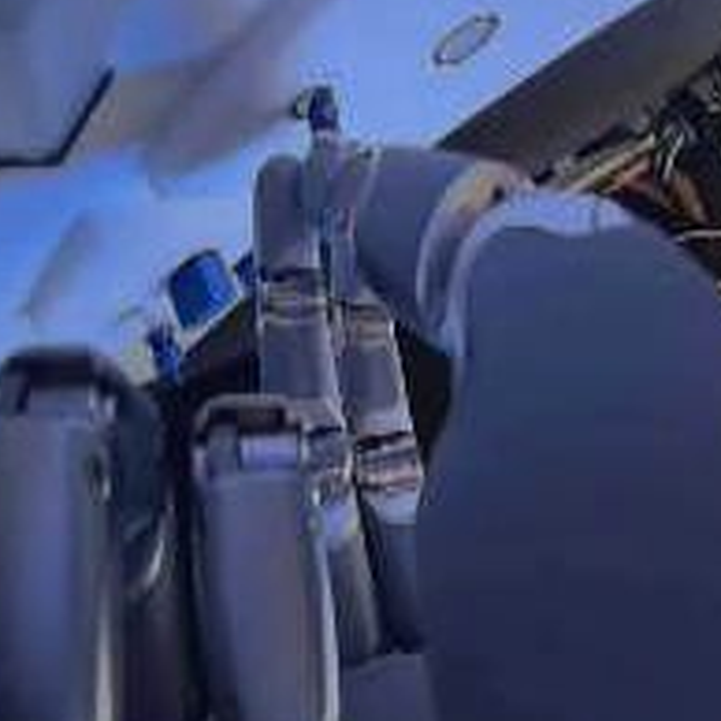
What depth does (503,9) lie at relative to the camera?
0.139 meters

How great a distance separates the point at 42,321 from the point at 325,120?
11.3 centimetres

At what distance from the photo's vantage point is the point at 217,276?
18.4 centimetres

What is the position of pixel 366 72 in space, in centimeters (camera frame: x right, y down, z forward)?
(0.0, -6.4, 13.1)

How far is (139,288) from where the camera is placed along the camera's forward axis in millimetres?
181

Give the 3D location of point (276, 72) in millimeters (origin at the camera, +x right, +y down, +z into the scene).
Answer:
(-21, -53, 109)

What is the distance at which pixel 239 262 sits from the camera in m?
0.213

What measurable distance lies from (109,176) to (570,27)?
0.182m

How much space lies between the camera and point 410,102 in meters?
0.168

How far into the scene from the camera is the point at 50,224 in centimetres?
11.5

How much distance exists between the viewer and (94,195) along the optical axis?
0.117 metres

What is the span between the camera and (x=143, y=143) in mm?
112

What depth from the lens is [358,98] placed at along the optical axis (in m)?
0.143

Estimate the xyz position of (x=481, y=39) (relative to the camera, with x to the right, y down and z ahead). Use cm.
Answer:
(3.6, -8.3, 14.5)
